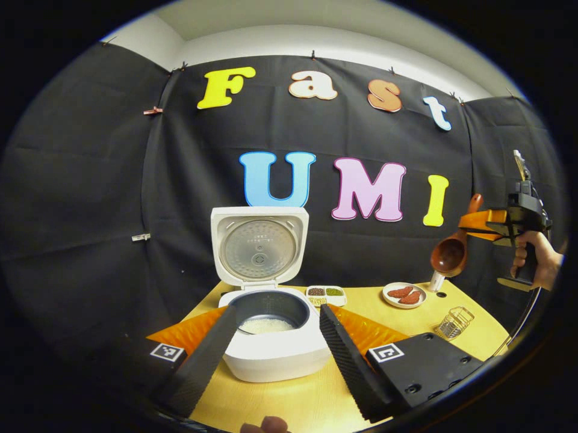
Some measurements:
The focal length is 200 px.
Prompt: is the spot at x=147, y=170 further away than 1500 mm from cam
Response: no

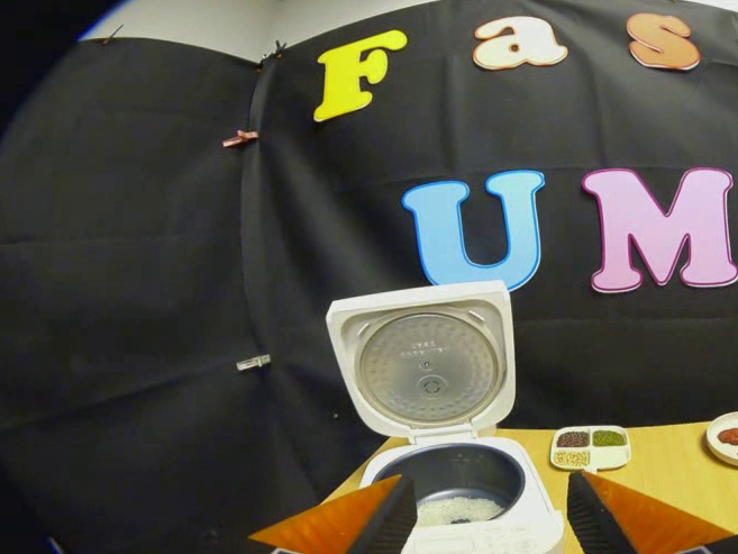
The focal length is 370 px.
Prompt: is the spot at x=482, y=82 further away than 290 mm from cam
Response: yes

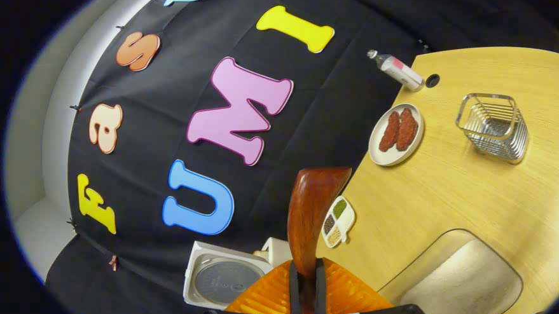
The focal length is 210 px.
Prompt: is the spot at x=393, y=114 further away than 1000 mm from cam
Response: no

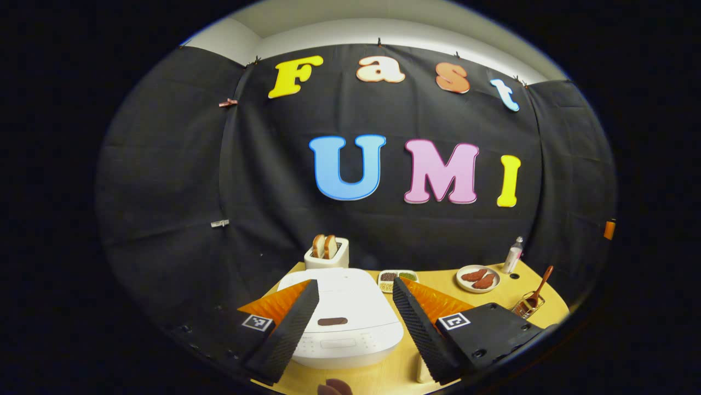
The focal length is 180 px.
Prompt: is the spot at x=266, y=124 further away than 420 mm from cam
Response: yes

